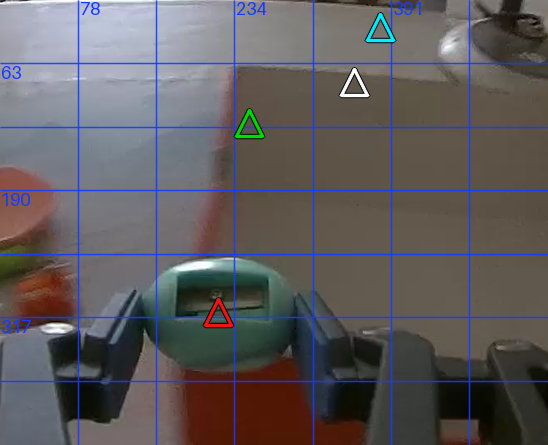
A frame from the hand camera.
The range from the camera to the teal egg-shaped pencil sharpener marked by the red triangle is 13.5 cm.
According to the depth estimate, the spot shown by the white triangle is 37.2 cm from the camera.
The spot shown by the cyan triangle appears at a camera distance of 65.1 cm.
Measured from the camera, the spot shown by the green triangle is 39.0 cm away.
